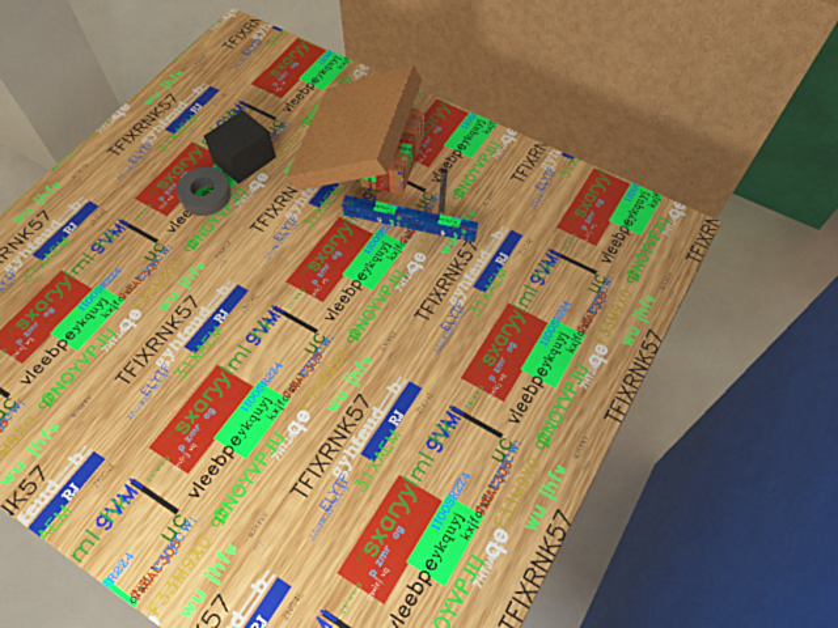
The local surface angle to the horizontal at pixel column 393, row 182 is 90°.
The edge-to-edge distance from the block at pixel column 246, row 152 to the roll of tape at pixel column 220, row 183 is 0.010 m.
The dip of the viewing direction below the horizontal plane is 61°.
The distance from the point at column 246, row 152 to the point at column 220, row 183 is 0.055 m.
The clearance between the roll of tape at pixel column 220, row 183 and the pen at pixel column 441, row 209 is 0.282 m.
